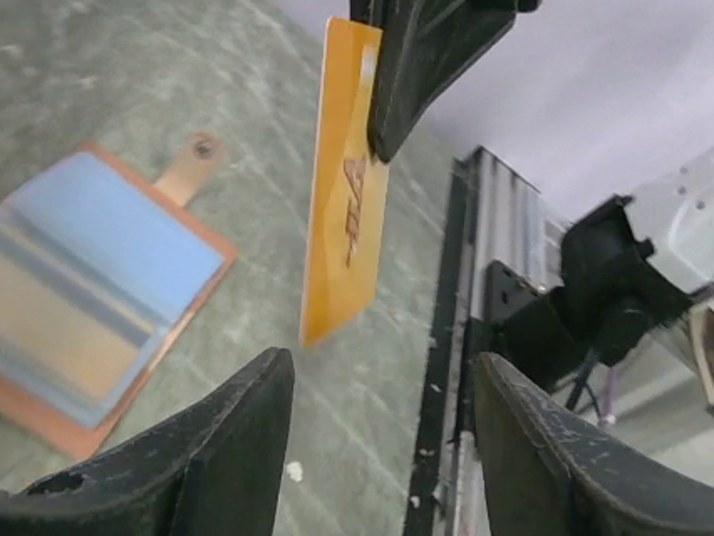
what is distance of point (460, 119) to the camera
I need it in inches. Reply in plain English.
Along the camera's viewing axis, point (460, 119) is 28.1 inches out.
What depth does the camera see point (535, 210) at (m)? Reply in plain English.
The range from the camera to point (535, 210) is 0.720 meters.
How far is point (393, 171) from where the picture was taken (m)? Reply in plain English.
Measured from the camera, point (393, 171) is 0.580 meters away.
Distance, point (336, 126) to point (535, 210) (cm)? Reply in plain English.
Point (336, 126) and point (535, 210) are 59.0 centimeters apart.
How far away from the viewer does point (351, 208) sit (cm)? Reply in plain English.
Point (351, 208) sits 18.3 centimeters from the camera.
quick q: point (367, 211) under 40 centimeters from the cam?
yep
